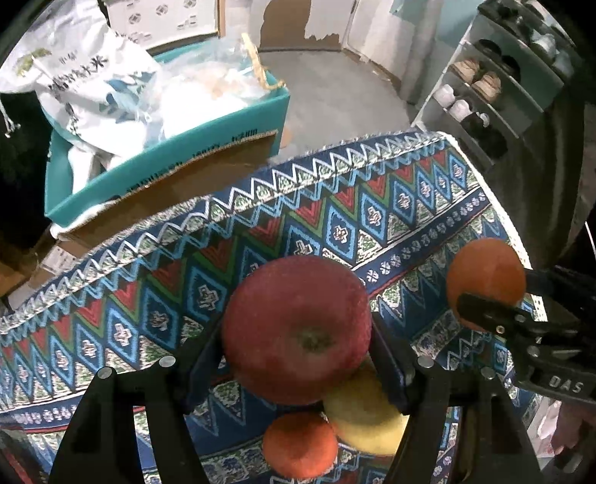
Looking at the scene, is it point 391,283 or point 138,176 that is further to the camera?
point 138,176

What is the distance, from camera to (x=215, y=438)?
11.1 cm

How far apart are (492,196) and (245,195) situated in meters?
0.287

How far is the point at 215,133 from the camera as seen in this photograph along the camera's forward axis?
0.798 feet

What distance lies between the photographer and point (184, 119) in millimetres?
237

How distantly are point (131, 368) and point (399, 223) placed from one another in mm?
242

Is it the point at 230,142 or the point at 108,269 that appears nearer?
the point at 108,269

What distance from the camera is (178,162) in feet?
0.793

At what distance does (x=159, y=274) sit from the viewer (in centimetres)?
13.0

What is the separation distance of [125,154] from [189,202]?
0.173 meters

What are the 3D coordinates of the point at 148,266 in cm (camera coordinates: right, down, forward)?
(-9.7, 1.5, 12.9)

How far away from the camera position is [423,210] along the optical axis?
201 millimetres

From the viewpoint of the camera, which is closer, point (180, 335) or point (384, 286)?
point (180, 335)

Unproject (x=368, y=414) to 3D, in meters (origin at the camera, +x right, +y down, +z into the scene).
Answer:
(0.035, 0.083, 0.088)

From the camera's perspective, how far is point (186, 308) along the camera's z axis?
5.23 inches

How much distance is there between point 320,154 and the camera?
0.189 metres

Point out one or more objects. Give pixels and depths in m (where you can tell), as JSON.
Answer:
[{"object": "red apple", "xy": [296, 327], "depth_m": 0.079}, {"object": "small orange fruit", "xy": [300, 444], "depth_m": 0.090}, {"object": "yellow fruit", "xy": [366, 419], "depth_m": 0.087}, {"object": "teal box", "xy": [162, 156], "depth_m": 0.218}, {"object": "shoe rack", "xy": [498, 91]}]

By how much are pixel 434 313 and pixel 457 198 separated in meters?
0.133
